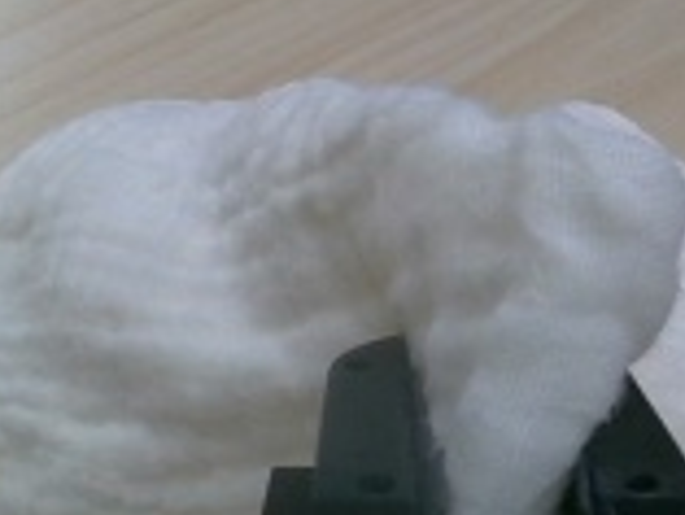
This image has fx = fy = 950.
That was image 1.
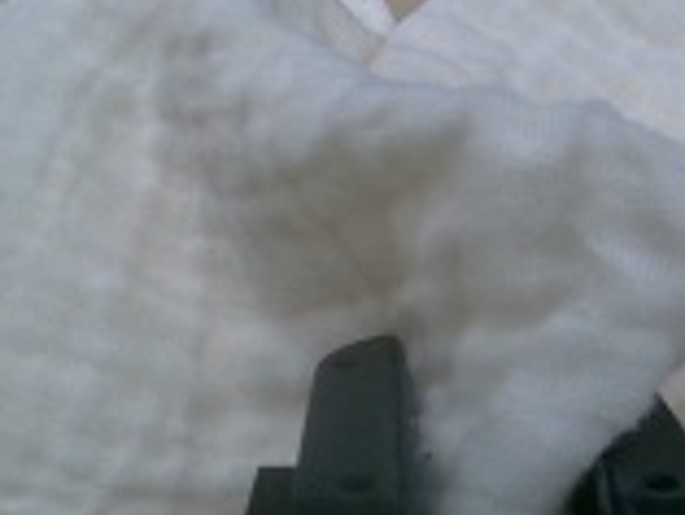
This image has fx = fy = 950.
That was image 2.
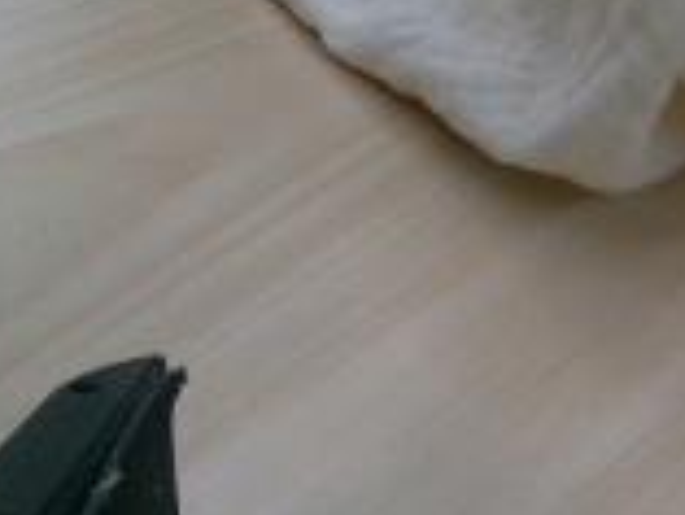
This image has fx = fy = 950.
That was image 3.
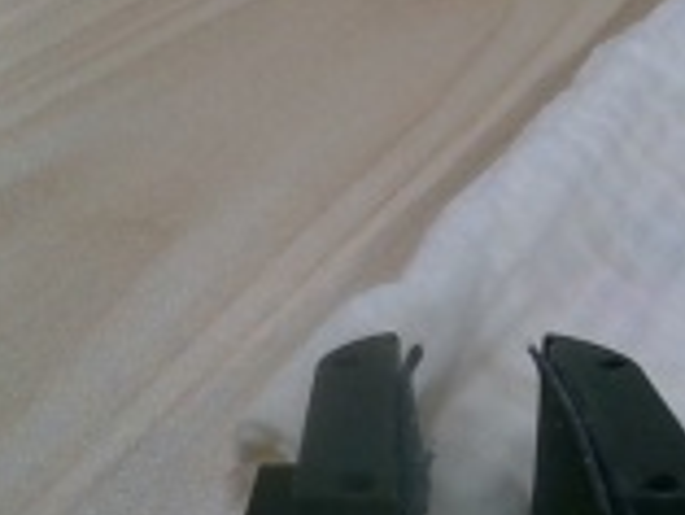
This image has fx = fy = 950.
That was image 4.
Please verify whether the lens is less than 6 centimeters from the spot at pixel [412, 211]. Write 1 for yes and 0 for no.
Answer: 0
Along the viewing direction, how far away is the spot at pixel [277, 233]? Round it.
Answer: 13 centimeters
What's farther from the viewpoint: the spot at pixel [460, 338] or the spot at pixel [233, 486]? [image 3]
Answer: the spot at pixel [460, 338]
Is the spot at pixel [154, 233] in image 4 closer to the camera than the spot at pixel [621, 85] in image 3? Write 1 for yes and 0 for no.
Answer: 1
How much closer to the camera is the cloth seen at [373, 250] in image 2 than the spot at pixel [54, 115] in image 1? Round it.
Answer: 12 centimeters
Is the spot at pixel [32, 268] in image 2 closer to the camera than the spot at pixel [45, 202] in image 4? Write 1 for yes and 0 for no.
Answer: 1
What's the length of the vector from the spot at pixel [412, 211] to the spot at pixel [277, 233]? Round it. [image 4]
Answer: 2 centimeters
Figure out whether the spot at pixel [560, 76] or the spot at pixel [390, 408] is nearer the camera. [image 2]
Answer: the spot at pixel [390, 408]
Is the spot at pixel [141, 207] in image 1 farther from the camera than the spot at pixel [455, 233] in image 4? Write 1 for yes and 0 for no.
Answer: 1
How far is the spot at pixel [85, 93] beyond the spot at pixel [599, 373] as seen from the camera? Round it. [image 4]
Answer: 6 centimeters
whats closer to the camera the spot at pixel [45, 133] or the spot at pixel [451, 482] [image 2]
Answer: the spot at pixel [451, 482]
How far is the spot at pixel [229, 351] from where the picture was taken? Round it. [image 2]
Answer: 10 centimeters
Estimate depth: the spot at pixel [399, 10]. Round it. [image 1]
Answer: 26 centimeters
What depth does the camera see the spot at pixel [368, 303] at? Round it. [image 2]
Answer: 10 centimeters
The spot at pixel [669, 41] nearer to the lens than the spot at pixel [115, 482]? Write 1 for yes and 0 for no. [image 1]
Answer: 0
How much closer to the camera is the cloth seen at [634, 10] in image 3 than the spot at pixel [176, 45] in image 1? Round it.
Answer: 7 centimeters
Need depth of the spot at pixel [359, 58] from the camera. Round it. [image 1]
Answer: 24 centimeters
